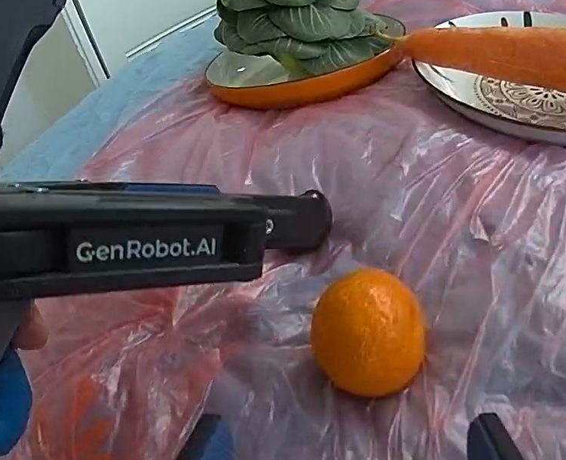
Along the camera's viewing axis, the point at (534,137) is 0.230 m out.
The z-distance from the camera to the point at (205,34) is 0.543 m.
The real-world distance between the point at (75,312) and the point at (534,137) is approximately 0.261 m.
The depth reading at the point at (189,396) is 0.176 m.
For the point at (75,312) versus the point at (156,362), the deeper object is the point at (75,312).
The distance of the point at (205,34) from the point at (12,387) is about 0.512 m.
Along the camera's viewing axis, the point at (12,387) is 0.119 m out.
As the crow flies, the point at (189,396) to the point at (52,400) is 0.073 m.
